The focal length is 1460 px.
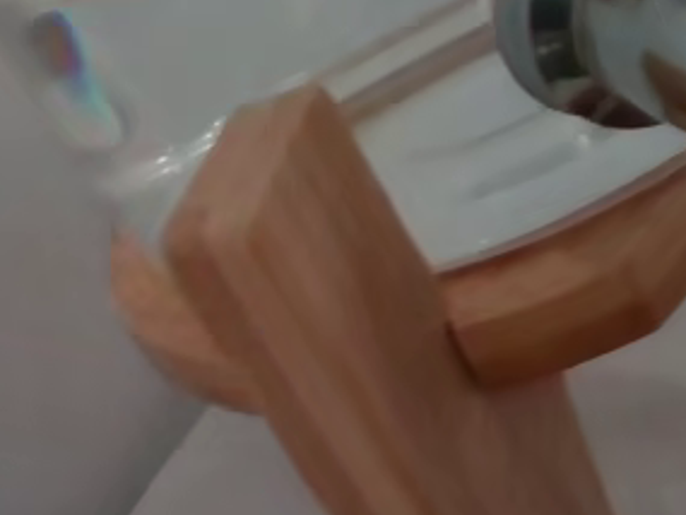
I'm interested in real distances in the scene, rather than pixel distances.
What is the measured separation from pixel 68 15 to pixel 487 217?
6.8 centimetres

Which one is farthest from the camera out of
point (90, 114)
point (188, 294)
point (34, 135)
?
point (34, 135)

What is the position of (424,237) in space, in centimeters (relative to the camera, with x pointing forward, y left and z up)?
(21.8, -1.2, 0.3)

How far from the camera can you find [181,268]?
176 millimetres

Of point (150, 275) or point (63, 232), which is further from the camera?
point (63, 232)

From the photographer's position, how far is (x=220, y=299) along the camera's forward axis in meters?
0.176

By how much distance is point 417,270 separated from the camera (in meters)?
0.204

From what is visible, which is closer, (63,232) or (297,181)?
(297,181)

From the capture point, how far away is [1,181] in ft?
1.242

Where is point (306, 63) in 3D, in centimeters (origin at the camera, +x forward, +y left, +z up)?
(20.5, 0.5, 2.7)

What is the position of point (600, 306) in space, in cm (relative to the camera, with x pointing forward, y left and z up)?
(20.2, -3.5, -0.7)

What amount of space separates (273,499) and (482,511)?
0.170 m

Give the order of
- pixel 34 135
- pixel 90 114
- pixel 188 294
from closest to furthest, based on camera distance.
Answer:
pixel 188 294 → pixel 90 114 → pixel 34 135

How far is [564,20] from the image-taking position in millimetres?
185

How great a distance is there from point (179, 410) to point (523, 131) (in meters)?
0.235

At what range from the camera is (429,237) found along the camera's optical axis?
218mm

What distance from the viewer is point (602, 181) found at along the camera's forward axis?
8.31 inches

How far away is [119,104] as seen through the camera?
0.219 metres

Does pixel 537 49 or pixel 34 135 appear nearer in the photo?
pixel 537 49

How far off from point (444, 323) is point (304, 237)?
35 mm

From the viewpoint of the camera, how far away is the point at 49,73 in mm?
225

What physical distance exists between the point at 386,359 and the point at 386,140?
37mm
